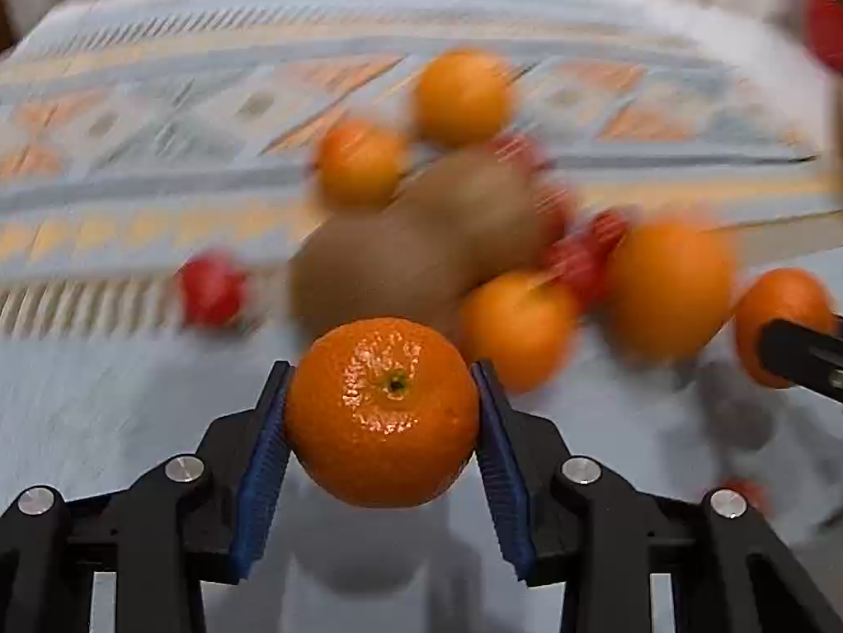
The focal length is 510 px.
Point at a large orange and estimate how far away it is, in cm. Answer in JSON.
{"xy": [381, 418], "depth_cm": 9.4}
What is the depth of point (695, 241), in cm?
16.4
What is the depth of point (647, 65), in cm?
36.3
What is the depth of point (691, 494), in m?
0.147
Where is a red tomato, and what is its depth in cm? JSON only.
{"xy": [212, 281], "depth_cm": 18.0}
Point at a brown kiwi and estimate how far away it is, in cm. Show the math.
Location: (368, 266)
Opposite edges: (289, 270), (468, 277)
Apparent span = sqrt((468 - 289)**2 + (277 - 270)**2) = 179 px
Actual span ~ 6.1 cm
Depth = focal length * actual span / apparent span = 510 * 6.1 / 179 = 17.4 cm
